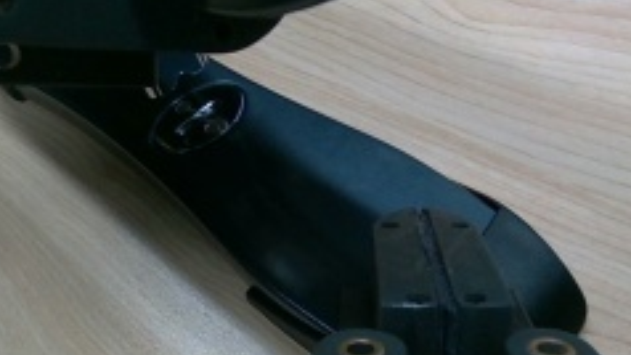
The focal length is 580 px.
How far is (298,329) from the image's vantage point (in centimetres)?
11.3

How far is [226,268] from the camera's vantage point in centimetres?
14.7

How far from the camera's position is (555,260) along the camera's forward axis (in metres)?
0.10

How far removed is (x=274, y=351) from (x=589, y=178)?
8.7 centimetres

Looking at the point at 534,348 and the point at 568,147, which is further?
the point at 568,147

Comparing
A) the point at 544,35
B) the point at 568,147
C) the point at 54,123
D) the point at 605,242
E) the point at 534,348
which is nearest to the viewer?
the point at 534,348

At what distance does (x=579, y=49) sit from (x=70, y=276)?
0.520ft

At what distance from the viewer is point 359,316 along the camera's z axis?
8.4 cm

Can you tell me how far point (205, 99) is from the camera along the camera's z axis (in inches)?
6.50

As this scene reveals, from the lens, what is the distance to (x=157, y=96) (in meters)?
0.17

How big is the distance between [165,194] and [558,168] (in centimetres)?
10.4

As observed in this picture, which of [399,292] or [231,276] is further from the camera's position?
[231,276]

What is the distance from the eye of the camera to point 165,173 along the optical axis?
0.507 feet

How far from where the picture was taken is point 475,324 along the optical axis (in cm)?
6.2

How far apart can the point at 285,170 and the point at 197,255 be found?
0.03m

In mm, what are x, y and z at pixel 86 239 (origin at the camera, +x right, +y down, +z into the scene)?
(-62, 17, 164)

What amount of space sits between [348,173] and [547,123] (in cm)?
5.9

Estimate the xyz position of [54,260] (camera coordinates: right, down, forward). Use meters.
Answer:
(-0.070, 0.023, 0.161)

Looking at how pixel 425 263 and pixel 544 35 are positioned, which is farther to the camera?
pixel 544 35

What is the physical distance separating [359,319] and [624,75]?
122 mm

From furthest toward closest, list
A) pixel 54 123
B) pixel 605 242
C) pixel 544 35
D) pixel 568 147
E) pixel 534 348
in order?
pixel 54 123 > pixel 544 35 > pixel 568 147 > pixel 605 242 > pixel 534 348

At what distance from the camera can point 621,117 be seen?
0.15 metres

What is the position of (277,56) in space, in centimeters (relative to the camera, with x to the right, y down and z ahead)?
(-1.2, -4.0, 20.1)
